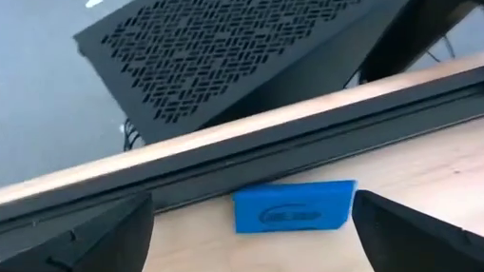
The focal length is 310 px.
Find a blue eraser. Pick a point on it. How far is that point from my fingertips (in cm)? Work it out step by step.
Where the fingertips would meet: pixel (252, 202), depth ≈ 10.9 cm
Blue eraser: pixel (296, 206), depth ≈ 12.5 cm
Forward = object depth - fingertip depth = 12.5 - 10.9 = 1.6 cm
Right of the fingertips ≈ 1.9 cm
Down from the fingertips ≈ 0.4 cm
Total distance = sqrt(forward^2 + right^2 + down^2) = sqrt(1.6^2 + 1.9^2 + 0.4^2) = 2.5 cm
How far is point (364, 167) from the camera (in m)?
0.143
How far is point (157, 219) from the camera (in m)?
0.137
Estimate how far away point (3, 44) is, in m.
1.127
